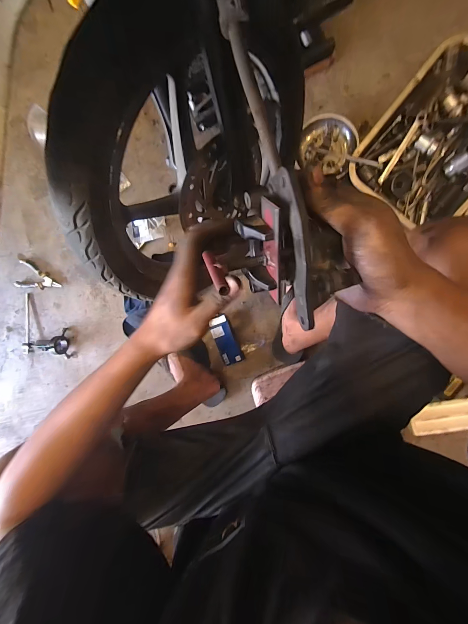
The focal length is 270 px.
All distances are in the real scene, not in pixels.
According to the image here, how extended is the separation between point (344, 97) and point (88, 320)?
3.062 feet

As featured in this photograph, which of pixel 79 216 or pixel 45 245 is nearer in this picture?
pixel 79 216

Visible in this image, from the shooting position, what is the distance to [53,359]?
2.773 ft

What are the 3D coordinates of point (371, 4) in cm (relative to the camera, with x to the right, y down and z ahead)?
(33.9, -75.7, 66.0)

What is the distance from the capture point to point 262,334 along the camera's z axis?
748mm

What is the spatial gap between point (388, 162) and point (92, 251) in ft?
2.26

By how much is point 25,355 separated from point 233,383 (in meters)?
0.71

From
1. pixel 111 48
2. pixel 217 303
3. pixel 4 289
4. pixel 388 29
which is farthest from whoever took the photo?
pixel 4 289

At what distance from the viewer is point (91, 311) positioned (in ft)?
2.72

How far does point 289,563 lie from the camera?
0.656 ft

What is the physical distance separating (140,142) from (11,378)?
2.861 ft

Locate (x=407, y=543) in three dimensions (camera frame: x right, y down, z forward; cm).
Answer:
(11.8, 15.8, 18.2)

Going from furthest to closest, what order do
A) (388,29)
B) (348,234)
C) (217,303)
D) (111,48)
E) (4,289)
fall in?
(4,289)
(388,29)
(111,48)
(217,303)
(348,234)

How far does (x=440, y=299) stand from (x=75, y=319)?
3.029ft

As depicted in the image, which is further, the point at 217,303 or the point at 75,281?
the point at 75,281

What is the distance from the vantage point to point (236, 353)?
745mm

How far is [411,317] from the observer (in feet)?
0.74

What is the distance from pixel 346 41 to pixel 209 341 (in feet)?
2.78

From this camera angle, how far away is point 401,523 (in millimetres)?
197

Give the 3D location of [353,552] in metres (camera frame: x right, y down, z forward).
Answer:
(0.086, 0.173, 0.193)

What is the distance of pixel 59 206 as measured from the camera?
1.042 ft

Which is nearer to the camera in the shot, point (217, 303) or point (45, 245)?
point (217, 303)

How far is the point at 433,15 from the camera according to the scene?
0.65 meters
